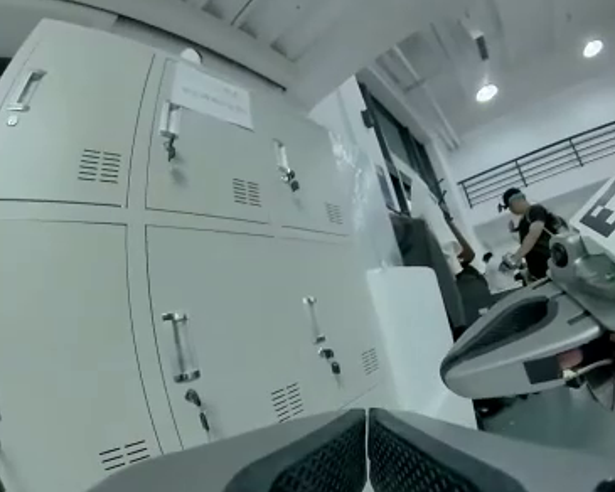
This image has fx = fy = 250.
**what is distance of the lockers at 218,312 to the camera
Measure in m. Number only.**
0.439

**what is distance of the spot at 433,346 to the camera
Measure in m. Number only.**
0.851

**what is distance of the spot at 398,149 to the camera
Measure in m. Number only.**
4.362

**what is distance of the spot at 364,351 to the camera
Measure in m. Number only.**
0.650

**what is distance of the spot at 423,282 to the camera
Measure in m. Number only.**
0.963

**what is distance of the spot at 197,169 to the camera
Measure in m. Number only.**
0.517

